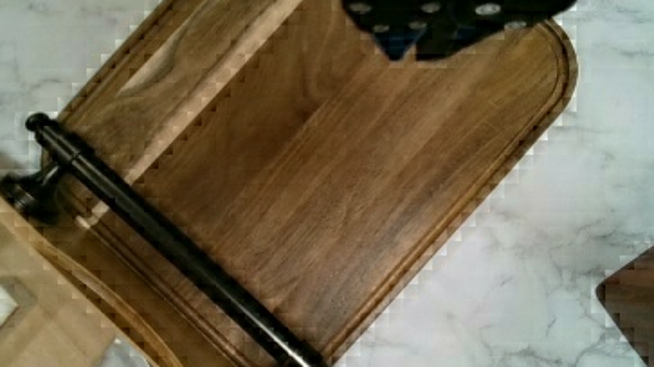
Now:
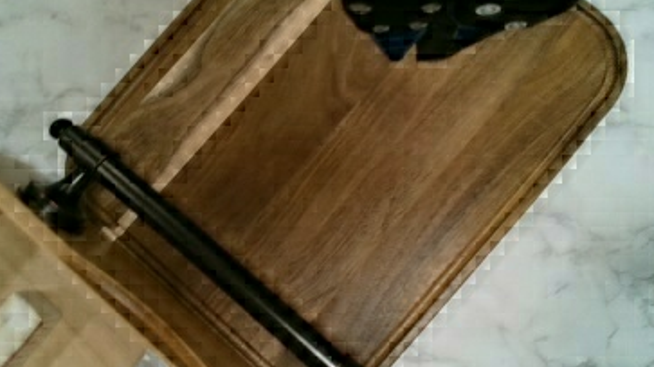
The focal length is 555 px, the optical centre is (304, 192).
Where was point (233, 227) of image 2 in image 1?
[202, 219]
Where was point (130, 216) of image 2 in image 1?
[102, 207]
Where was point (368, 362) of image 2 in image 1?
[325, 347]
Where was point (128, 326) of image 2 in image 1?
[99, 312]
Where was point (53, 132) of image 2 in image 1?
[29, 125]
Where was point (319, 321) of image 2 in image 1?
[282, 308]
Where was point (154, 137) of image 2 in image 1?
[127, 130]
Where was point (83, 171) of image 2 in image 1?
[58, 165]
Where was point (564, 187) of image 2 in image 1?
[514, 187]
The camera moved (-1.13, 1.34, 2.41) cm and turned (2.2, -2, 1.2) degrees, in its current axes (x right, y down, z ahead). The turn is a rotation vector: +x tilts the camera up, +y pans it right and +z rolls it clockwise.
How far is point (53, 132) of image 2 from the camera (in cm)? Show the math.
Same point in image 1: (29, 125)
Lens distortion: small
Corrected for the turn = (29, 125) rotated by (-2.2, 2, -1.2) degrees = (53, 153)
Shift in y = 153 - 132 = 21 px
Pixels from centre = 153 - 192 = -39 px
Depth = (focal length × move down - pixels from centre × move ahead) / shift = (555 × 1.34 - (-39) × 2.41) / 21 = (743.7 - (-93.99)) / 21 = 837.69 / 21 = 39.9 cm
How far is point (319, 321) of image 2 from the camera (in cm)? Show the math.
Same point in image 1: (282, 308)
Lens distortion: small
Corrected for the turn = (282, 308) rotated by (-2.2, 2, -1.2) degrees = (304, 331)
Shift in x = 304 - 319 = -15 px
Pixels from centre = 304 - 304 = 0 px
Depth = (focal length × move right - pixels from centre × move ahead) / shift = (555 × (-1.13) - 0 × 2.41) / (-15) = (-627.15 - 0) / (-15) = -627.15 / (-15) = 41.8 cm
